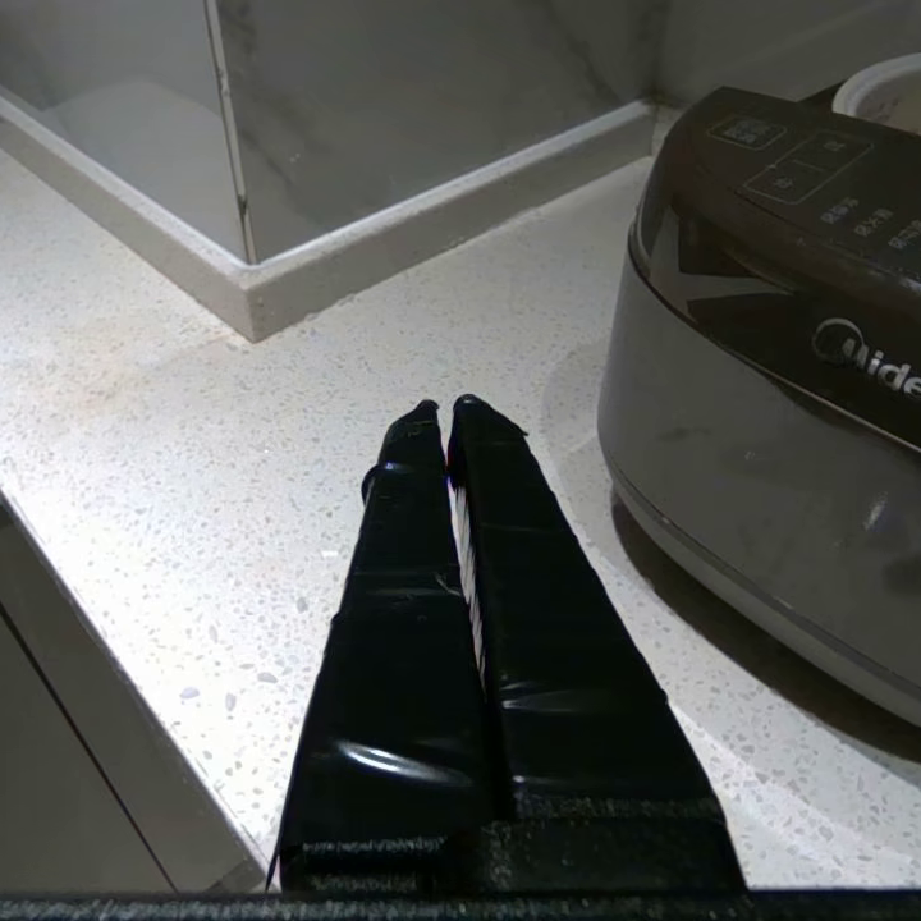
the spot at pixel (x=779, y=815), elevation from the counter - 0.00 metres
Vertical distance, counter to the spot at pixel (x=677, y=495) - 0.08 metres
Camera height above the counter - 0.31 metres
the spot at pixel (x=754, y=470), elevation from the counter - 0.11 metres
